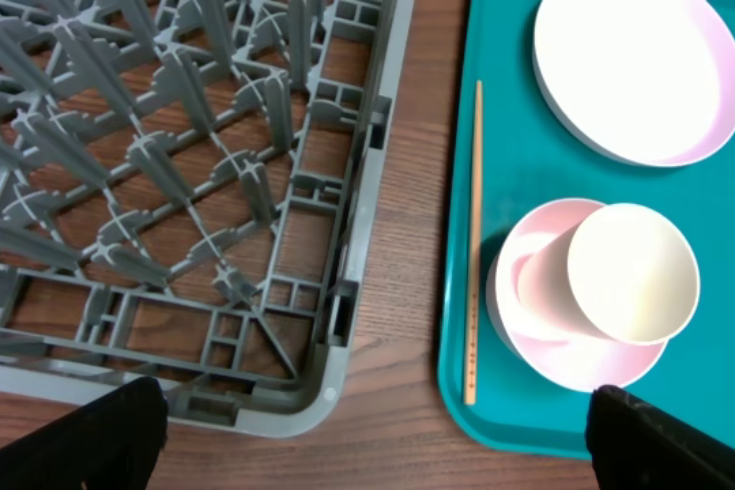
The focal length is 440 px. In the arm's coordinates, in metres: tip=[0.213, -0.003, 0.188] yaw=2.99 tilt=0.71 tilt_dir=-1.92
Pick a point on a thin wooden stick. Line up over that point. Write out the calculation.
Thin wooden stick: pixel (478, 108)
Spot straight below the gripper: (338, 377)
Error right in the image ≈ 0.108 m
Error up in the image ≈ 0.192 m
Image right, in the arm's axes = (cos(yaw), sin(yaw)) = (cos(2.99), sin(2.99)) = (-0.989, 0.151)
Image up, in the arm's axes = (-sin(yaw), cos(yaw)) = (-0.151, -0.989)
Move = error right × image right + error up × image up = 0.108 × (-0.989, 0.151) + 0.192 × (-0.151, -0.989) = (-0.136, -0.174) m
Goal = tip + move = (0.213, -0.003) + (-0.136, -0.174) = (0.077, -0.177) m
Length of the move = √((-0.136)² + (-0.174)²) = 0.221 m
Lined up before the move (within 0.02 m)? 0.221 ≥ 0.02, so no
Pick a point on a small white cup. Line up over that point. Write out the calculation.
Small white cup: pixel (609, 286)
Spot straight below the gripper: (338, 377)
Error right in the image ≈ 0.141 m
Error up in the image ≈ 0.045 m
Image right, in the arm's axes = (cos(yaw), sin(yaw)) = (cos(2.99), sin(2.99)) = (-0.989, 0.151)
Image up, in the arm's axes = (-sin(yaw), cos(yaw)) = (-0.151, -0.989)
Move = error right × image right + error up × image up = 0.141 × (-0.989, 0.151) + 0.045 × (-0.151, -0.989) = (-0.146, -0.023) m
Goal = tip + move = (0.213, -0.003) + (-0.146, -0.023) = (0.067, -0.026) m
Length of the move = √((-0.146)² + (-0.023)²) = 0.148 m
Lined up before the move (within 0.02 m)? 0.148 ≥ 0.02, so no
